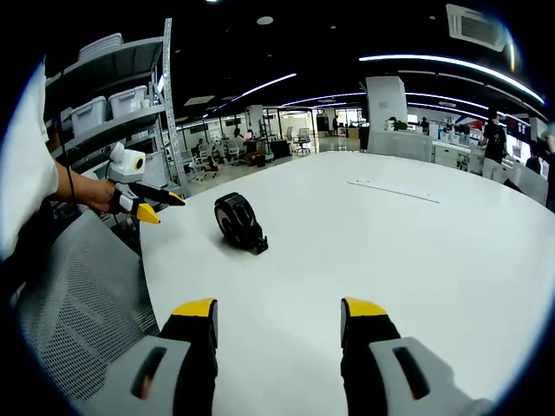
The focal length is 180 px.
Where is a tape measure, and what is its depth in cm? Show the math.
Position in the image: (238, 221)
Endpoints: (225, 195), (251, 250)
Size in pixels = √((251 − 225)² + (250 − 195)²) = 61 px
True size ≈ 10.0 cm
Distance from the camera = focal length × true size ÷ size in pixels = 180 × 10.0 ÷ 61 = 29.5 cm
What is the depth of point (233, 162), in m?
5.160
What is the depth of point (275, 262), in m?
0.262
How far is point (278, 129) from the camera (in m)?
5.326
